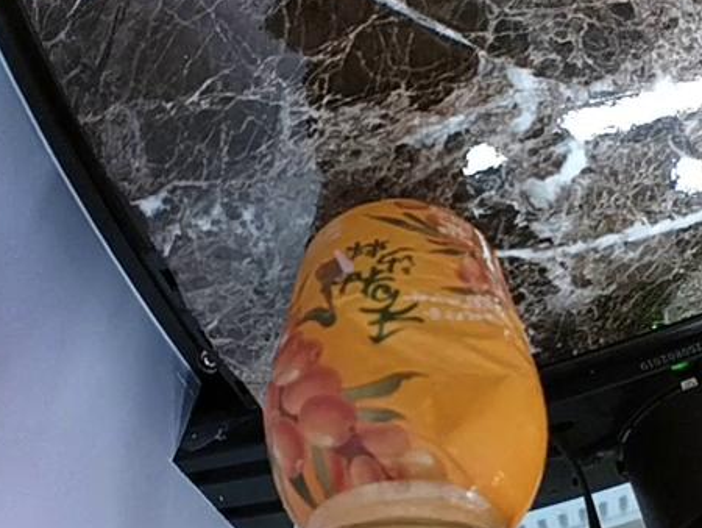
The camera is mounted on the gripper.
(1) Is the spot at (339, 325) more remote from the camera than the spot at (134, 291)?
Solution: no
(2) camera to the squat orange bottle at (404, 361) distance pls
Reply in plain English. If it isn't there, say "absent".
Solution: It's 9.7 cm away.
